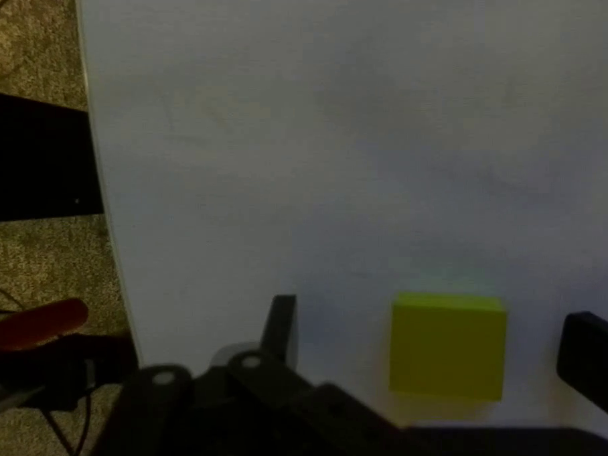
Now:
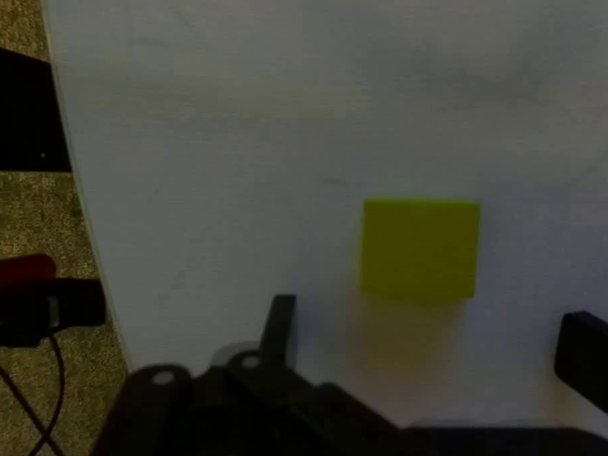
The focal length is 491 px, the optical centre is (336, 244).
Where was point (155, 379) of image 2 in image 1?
on the gripper
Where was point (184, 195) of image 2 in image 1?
[219, 281]
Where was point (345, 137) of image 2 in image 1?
[374, 232]
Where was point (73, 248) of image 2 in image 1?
[99, 267]
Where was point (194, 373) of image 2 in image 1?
on the gripper
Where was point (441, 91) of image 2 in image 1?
[468, 191]
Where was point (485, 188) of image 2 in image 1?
[511, 284]
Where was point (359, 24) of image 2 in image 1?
[388, 126]
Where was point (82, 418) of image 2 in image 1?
hidden
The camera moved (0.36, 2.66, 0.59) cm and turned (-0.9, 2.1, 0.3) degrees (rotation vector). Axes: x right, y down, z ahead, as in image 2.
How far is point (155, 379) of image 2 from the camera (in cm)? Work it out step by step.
In image 1: it moves with the camera, so can't triangulate
Estimated depth ≈ 10.5 cm
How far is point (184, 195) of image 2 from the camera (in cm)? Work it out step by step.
In image 1: (219, 281)
Lens distortion: small
Without the rotation = (219, 281) rotated by (0.9, -2.1, -0.3) degrees = (200, 274)
Disparity in y = 274 - 195 = 79 px
Pixels from centre = 274 - 244 = 30 px
Depth = (focal length · move down - pixels from centre · move ahead) / disparity = (491 · 2.66 - 30 · 0.59) / 79 = (1306.06 - 17.7) / 79 = 1288.36 / 79 = 16.3 cm
